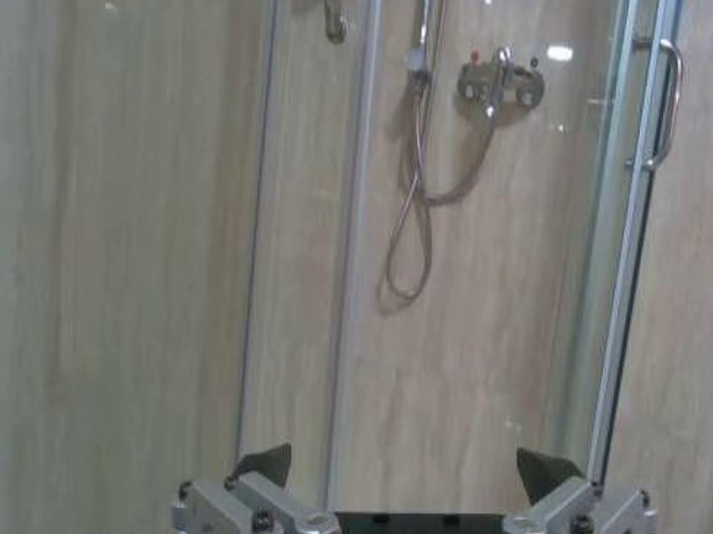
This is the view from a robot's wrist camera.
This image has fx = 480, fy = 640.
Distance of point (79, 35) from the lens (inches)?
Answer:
26.4 inches.
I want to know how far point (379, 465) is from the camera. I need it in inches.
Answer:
50.4 inches.
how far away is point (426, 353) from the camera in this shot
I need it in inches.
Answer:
49.2 inches.
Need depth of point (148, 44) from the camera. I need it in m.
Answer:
0.695 meters.
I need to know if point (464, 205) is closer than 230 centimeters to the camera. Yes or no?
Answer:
Yes.
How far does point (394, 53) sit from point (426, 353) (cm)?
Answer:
58.7 centimeters.
